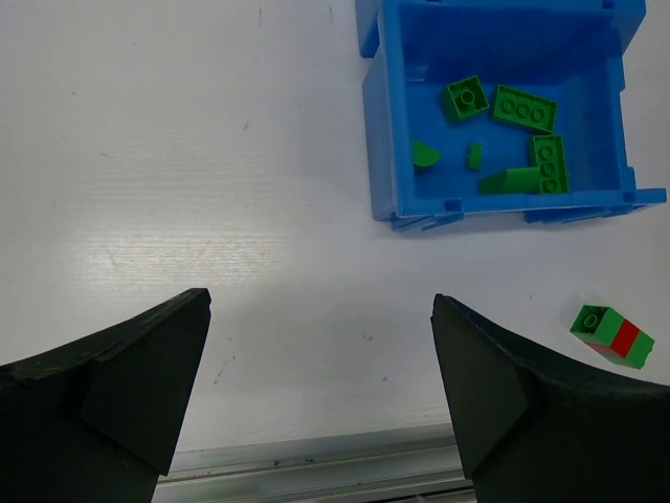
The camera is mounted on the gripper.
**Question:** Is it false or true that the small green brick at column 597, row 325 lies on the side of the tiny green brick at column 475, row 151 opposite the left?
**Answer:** True.

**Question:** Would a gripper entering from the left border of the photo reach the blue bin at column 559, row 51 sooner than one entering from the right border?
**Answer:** No.

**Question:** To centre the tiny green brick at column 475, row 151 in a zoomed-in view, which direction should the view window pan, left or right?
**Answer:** Right.

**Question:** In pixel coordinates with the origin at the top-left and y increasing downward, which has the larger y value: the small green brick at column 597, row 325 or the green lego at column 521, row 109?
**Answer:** The small green brick.

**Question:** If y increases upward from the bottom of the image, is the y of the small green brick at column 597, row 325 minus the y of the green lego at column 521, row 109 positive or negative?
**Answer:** Negative.

